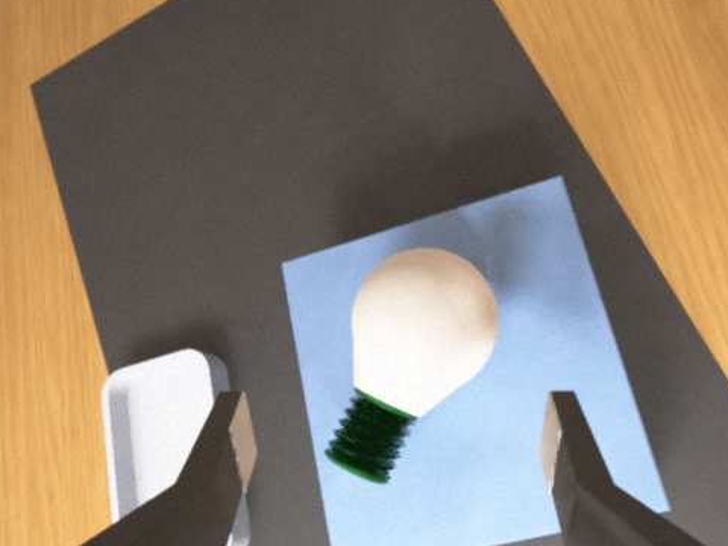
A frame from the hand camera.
camera to the box at pixel <492, 417> distance pls
Answer:
22.7 centimeters
Quick one: depth of the tray at pixel <161, 431>?
Answer:
32.5 centimeters
What distance separates the bulb at pixel <410, 352> from the camera?
Answer:
19.5 centimeters
Which is closest to the camera between the spot at <461, 182> and the spot at <651, 464>?
Answer:
The spot at <651, 464>
The spot at <669, 75> and the spot at <416, 536>: which one is nearer to the camera?
Answer:
The spot at <416, 536>
Estimate the distance between the camera and the spot at <102, 510>.
Answer:
32.8 centimeters
